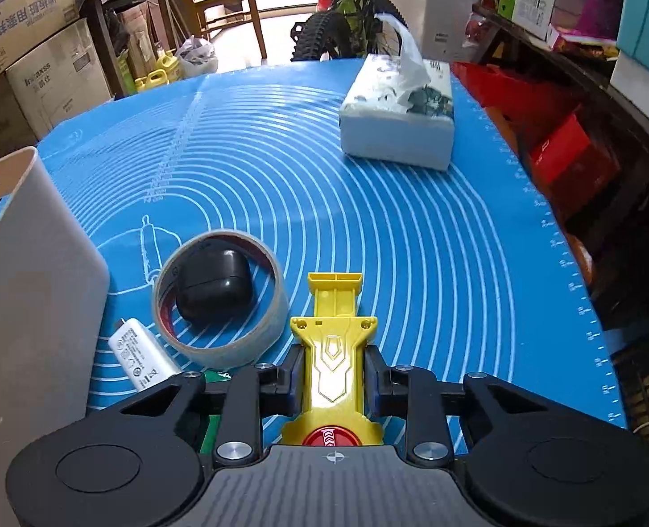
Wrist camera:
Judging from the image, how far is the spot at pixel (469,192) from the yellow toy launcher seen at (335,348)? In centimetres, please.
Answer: 17.9 cm
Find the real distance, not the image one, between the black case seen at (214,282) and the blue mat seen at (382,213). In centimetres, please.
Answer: 12.1 cm
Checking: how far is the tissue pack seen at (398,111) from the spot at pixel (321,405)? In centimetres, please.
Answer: 20.3 cm
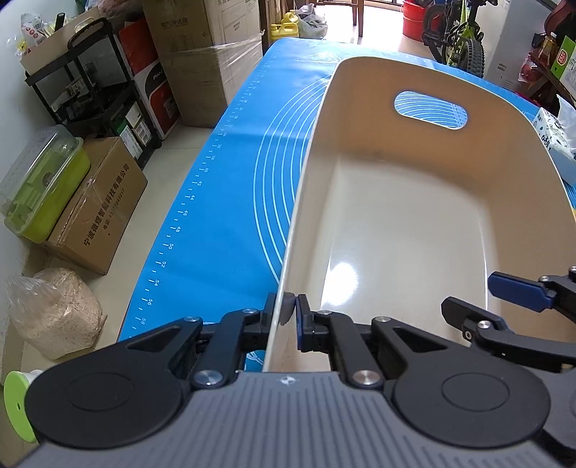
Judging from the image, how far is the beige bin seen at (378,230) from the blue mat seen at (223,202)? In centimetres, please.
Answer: 15.0 cm
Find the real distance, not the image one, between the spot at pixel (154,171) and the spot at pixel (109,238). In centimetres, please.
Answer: 31.5 cm
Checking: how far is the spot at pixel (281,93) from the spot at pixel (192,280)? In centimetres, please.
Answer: 28.0 cm
